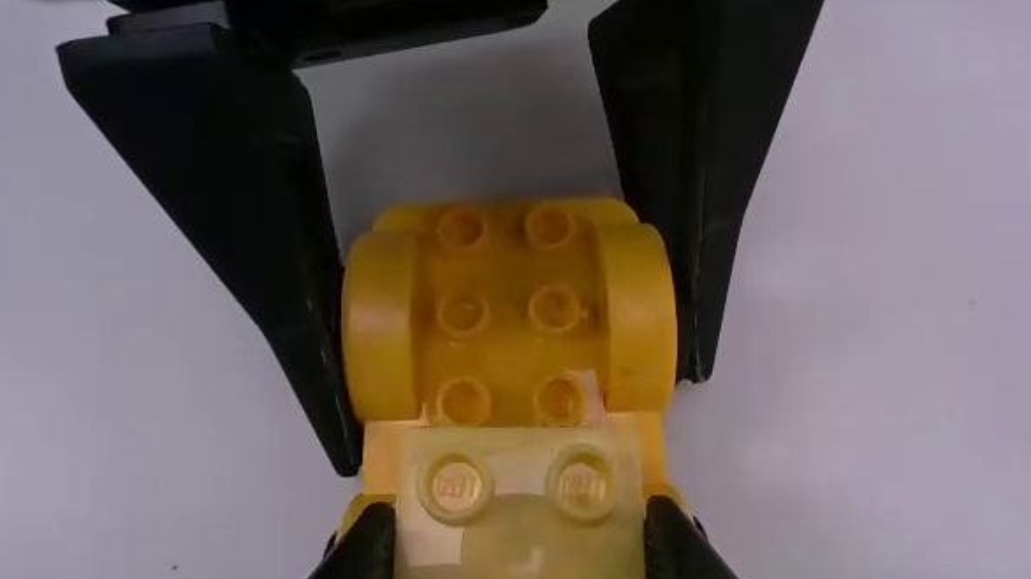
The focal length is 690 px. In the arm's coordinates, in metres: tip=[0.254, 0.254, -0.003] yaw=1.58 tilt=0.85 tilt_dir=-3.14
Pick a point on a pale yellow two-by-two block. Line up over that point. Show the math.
Pale yellow two-by-two block: pixel (518, 572)
Going straight down, the gripper lands at: (524, 541)
Offset right in the image ≈ -0.001 m
Offset up in the image ≈ -0.004 m
Image right, in the arm's axes = (cos(yaw), sin(yaw)) = (cos(1.58), sin(1.58)) = (-0.009, 1.000)
Image up, in the arm's axes = (-sin(yaw), cos(yaw)) = (-1.000, -0.009)
Move = offset right × image right + offset up × image up = -0.001 × (-0.009, 1.000) + (-0.004) × (-1.000, -0.009) = (0.004, -0.001) m
Target = tip + move = (0.254, 0.254) + (0.004, -0.001) = (0.258, 0.253) m
Distance to move = √(0.004² + (-0.001)²) = 0.004 m
Lined up before moving (within 0.02 m)? 0.004 < 0.02, so yes
